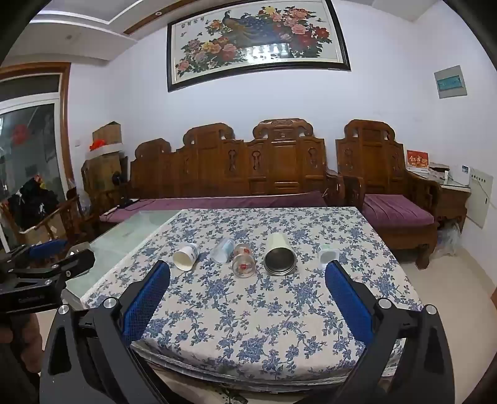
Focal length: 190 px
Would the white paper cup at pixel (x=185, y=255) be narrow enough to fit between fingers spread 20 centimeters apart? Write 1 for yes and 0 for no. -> 1
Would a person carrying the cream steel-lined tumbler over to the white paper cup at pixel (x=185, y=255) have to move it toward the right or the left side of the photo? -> left
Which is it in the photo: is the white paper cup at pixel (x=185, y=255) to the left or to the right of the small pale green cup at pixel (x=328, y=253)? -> left
